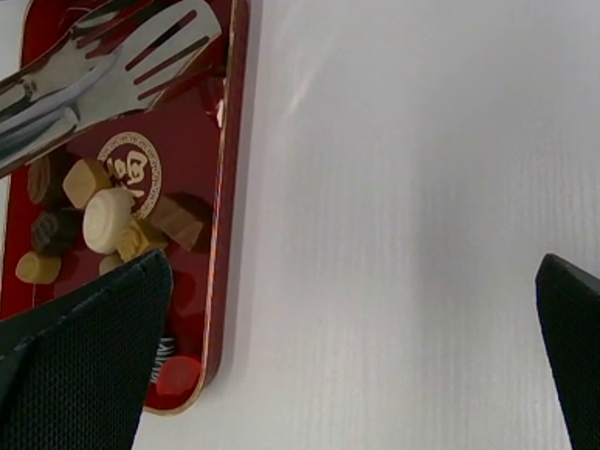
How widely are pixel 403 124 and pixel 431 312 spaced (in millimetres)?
86

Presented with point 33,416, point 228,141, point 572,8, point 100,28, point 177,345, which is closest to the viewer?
point 33,416

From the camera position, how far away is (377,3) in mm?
282

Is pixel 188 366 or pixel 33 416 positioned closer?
pixel 33 416

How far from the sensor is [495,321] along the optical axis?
0.25 metres

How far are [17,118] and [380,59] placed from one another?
0.16 metres

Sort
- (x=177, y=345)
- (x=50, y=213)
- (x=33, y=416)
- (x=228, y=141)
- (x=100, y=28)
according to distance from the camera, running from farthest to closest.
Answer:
(x=50, y=213)
(x=177, y=345)
(x=228, y=141)
(x=100, y=28)
(x=33, y=416)

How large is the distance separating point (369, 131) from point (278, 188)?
5.7 centimetres

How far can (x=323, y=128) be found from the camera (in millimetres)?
297

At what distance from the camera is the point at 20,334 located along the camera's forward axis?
9.8 cm

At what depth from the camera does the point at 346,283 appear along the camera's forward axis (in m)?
0.29

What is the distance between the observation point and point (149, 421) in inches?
13.94

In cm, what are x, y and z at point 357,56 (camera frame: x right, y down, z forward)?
(2.8, -8.1, 28.7)

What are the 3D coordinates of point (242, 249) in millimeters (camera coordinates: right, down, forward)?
(-29, 12, 322)

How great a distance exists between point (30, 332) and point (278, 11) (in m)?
0.25

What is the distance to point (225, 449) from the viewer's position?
0.33 metres

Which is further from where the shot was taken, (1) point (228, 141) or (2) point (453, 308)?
(1) point (228, 141)

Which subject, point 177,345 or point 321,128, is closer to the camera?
point 321,128

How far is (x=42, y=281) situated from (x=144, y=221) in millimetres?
90

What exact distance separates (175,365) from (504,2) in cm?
23.9

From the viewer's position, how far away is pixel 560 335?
130mm

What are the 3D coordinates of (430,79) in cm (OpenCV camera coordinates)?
(5.9, -6.6, 26.8)

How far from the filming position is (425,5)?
10.60 inches
